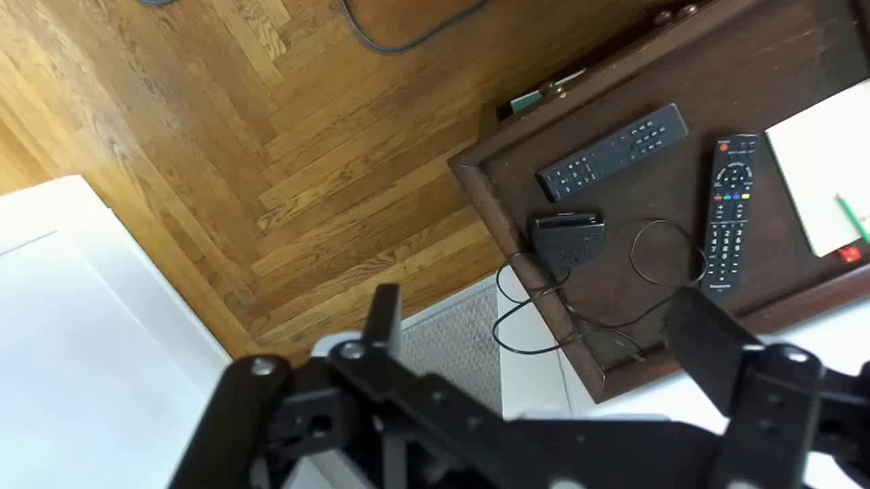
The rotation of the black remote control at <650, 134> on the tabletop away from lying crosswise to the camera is 33°.
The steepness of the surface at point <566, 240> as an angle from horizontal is 1°.
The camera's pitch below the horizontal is 67°.
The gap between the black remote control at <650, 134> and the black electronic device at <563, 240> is 0.018 meters.
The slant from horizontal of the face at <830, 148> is 1°.
